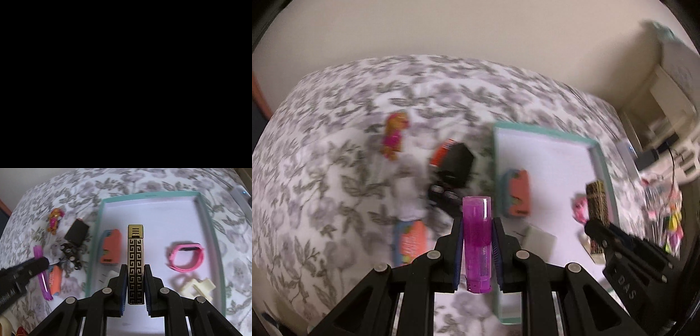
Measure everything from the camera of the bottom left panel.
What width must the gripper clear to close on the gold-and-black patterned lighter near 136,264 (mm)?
15
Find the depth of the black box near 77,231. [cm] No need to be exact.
24
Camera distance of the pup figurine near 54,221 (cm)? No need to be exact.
28
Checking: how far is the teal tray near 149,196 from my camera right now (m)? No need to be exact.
0.26
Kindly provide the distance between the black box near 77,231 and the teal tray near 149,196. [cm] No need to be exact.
18
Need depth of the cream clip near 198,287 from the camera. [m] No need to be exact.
0.15
